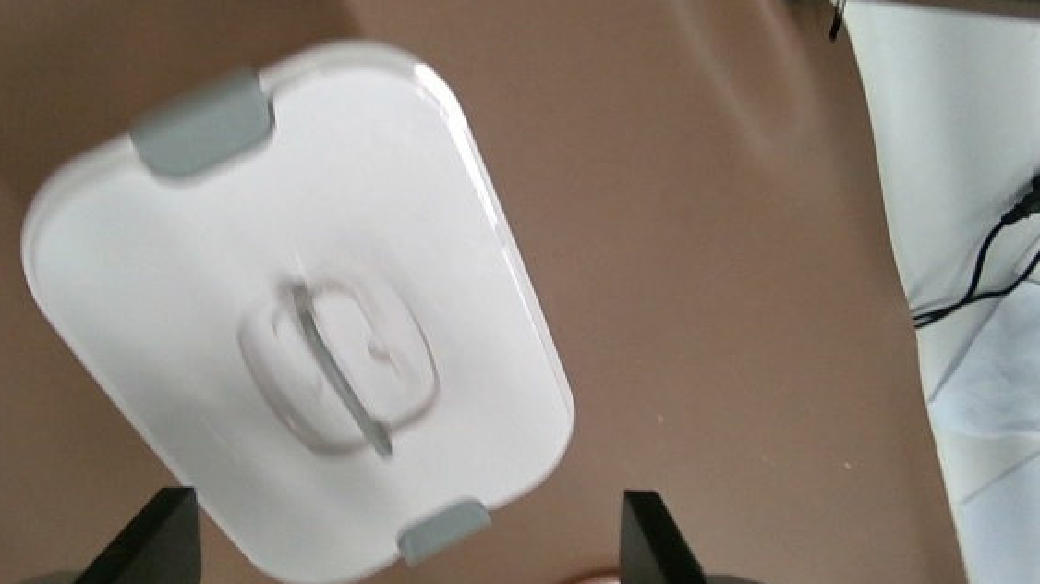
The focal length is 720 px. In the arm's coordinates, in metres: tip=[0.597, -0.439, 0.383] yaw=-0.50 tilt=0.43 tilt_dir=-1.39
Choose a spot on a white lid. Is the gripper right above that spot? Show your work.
White lid: pixel (320, 206)
Where the gripper would land: (306, 204)
Offset right in the image ≈ 0.007 m
Offset up in the image ≈ -0.001 m
Image right, in the arm's axes = (cos(yaw), sin(yaw)) = (cos(-0.50), sin(-0.50)) = (0.878, -0.479)
Image up, in the arm's axes = (-sin(yaw), cos(yaw)) = (0.479, 0.878)
Move = offset right × image right + offset up × image up = 0.007 × (0.878, -0.479) + (-0.001) × (0.479, 0.878) = (0.006, -0.004) m
Target = tip + move = (0.597, -0.439) + (0.006, -0.004) = (0.603, -0.443) m
Distance to move = √(0.006² + (-0.004)²) = 0.007 m
Lined up (within 0.02 m)? 0.007 < 0.02, so yes
